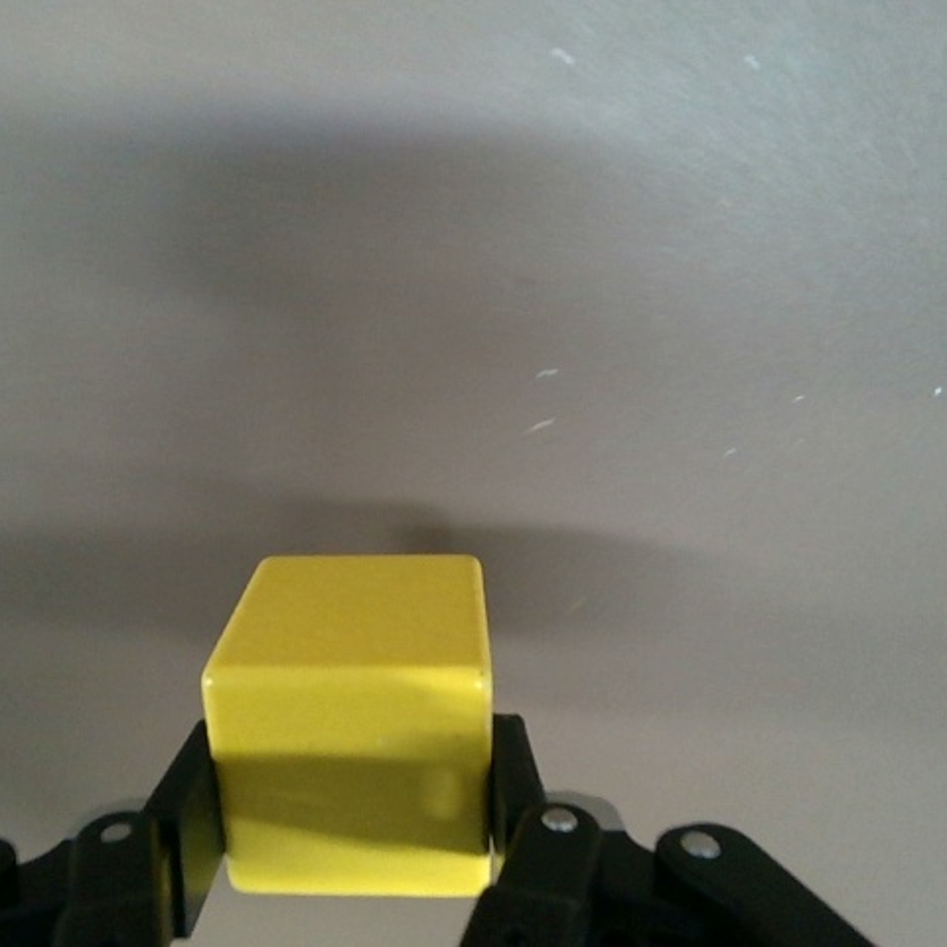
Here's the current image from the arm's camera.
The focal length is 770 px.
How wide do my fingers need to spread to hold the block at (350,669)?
I'd estimate 48 millimeters.
